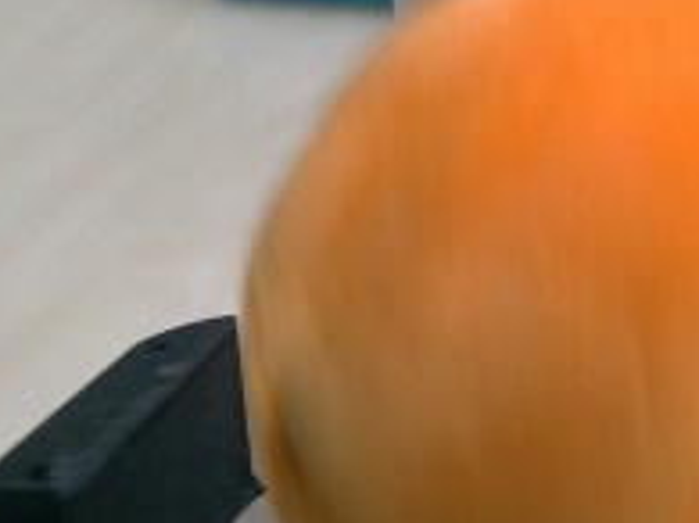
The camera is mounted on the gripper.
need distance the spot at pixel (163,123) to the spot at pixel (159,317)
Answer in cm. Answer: Approx. 8.5 centimeters.
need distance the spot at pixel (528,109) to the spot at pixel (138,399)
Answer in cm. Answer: Approx. 5.5 centimeters.
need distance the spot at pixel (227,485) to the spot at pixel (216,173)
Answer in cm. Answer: Approx. 17.5 centimeters.
